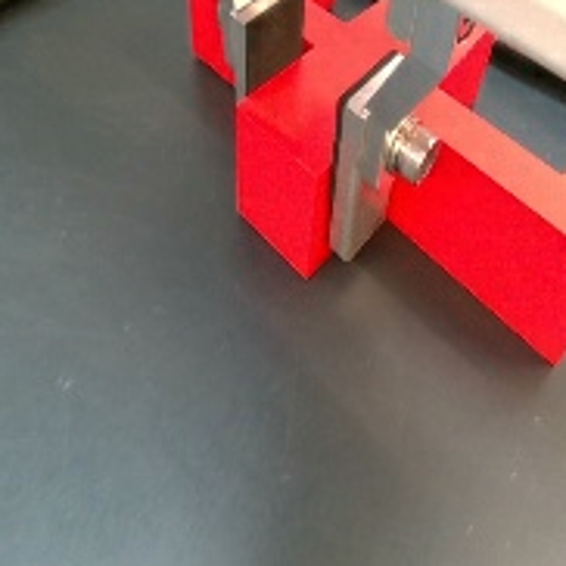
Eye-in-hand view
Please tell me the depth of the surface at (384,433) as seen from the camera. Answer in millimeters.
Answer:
122 millimeters
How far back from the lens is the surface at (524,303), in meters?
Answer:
0.142 meters
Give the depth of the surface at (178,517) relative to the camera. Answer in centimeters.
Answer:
10.9 centimeters
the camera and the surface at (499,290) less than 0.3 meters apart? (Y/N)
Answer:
Y
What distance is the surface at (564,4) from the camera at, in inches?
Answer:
2.4 inches
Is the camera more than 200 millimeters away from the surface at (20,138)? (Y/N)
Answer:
N
